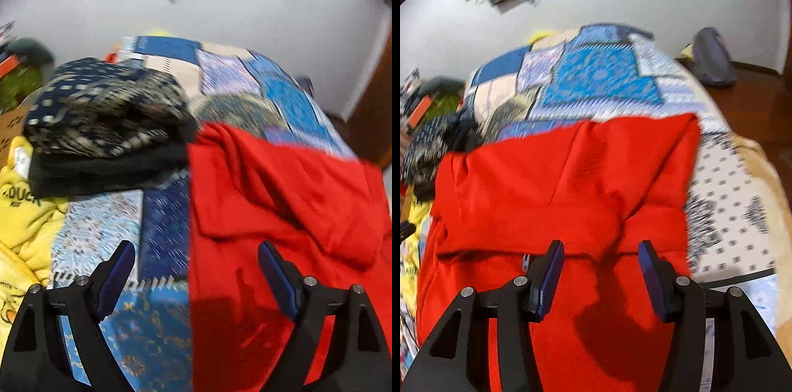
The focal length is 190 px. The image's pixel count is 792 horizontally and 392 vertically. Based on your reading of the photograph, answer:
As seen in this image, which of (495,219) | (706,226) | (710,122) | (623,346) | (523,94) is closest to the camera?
(623,346)

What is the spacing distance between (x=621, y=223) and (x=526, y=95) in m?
0.356

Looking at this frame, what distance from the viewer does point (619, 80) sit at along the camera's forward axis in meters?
0.363

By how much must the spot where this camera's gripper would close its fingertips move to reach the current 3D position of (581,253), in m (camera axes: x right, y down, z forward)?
(-0.016, 0.012, 0.030)

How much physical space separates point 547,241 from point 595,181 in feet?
0.263

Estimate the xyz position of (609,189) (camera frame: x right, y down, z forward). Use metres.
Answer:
(0.014, -0.007, 0.193)

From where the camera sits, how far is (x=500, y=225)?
189 mm

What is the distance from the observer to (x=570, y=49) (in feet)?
1.439

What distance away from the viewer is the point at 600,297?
5.74 inches

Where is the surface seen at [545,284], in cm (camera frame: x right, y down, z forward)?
(-2.3, 3.9, 7.4)

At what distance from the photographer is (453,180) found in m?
0.246

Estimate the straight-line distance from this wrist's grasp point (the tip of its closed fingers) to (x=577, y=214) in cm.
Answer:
5.7

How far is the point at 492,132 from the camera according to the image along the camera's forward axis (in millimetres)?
362

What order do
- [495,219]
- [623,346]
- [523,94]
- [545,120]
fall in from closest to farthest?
[623,346]
[495,219]
[545,120]
[523,94]

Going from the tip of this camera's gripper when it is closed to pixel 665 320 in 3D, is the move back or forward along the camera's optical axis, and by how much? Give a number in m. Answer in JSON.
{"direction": "back", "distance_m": 0.068}

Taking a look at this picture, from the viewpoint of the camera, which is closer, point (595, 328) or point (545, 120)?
point (595, 328)

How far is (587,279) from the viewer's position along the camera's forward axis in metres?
0.156

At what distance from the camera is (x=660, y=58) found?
366mm

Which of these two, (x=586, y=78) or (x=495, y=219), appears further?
(x=586, y=78)

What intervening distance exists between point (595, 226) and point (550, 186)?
0.240ft

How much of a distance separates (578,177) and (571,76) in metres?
0.331

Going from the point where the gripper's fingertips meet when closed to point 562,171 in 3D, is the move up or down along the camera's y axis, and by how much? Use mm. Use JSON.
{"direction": "up", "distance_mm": 66}

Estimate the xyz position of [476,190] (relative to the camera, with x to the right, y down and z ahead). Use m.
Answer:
(-0.170, -0.008, 0.226)

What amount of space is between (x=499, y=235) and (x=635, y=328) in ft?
0.540

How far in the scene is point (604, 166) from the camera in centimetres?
20.5

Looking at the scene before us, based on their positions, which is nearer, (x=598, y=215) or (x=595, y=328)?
(x=595, y=328)

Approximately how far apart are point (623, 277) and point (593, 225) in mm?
56
